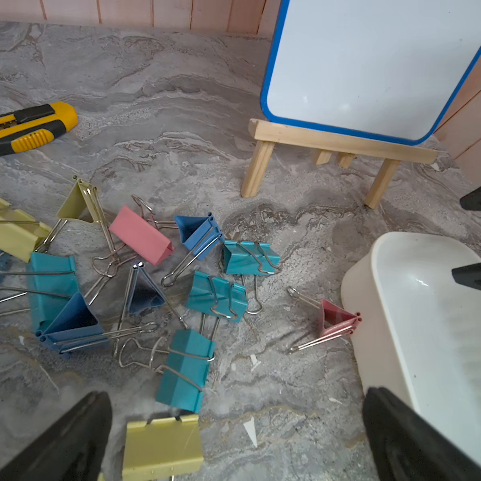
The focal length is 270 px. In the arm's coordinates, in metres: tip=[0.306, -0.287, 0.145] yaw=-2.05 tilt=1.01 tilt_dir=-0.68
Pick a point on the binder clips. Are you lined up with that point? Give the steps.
Binder clips: at (142, 235)
Where the gripper would land if it went straight down: (189, 402)
Gap right in the image ≈ -0.052 m
Gap up in the image ≈ 0.115 m
Image right, in the arm's axes = (cos(yaw), sin(yaw)) = (cos(-2.05), sin(-2.05)) = (-0.461, -0.887)
Image up, in the arm's axes = (-sin(yaw), cos(yaw)) = (0.887, -0.461)
Move = gap right · image right + gap up · image up = -0.052 · (-0.461, -0.887) + 0.115 · (0.887, -0.461) = (0.126, -0.007) m
Goal = tip + move = (0.306, -0.287) + (0.126, -0.007) = (0.432, -0.294) m
Distance to move = √(0.126² + (-0.007)²) = 0.126 m
Lined up (within 0.02 m)? 0.126 ≥ 0.02, so no
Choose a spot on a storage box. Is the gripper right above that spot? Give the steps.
Storage box: at (401, 266)
Where the gripper would land if it went straight down: (189, 402)
Gap right in the image ≈ 0.239 m
Gap up in the image ≈ 0.132 m
Image right, in the arm's axes = (cos(yaw), sin(yaw)) = (cos(-2.05), sin(-2.05)) = (-0.461, -0.887)
Image up, in the arm's axes = (-sin(yaw), cos(yaw)) = (0.887, -0.461)
Move = gap right · image right + gap up · image up = 0.239 · (-0.461, -0.887) + 0.132 · (0.887, -0.461) = (0.007, -0.273) m
Goal = tip + move = (0.306, -0.287) + (0.007, -0.273) = (0.313, -0.560) m
Distance to move = √(0.007² + (-0.273)²) = 0.273 m
Lined up (within 0.02 m)? 0.273 ≥ 0.02, so no
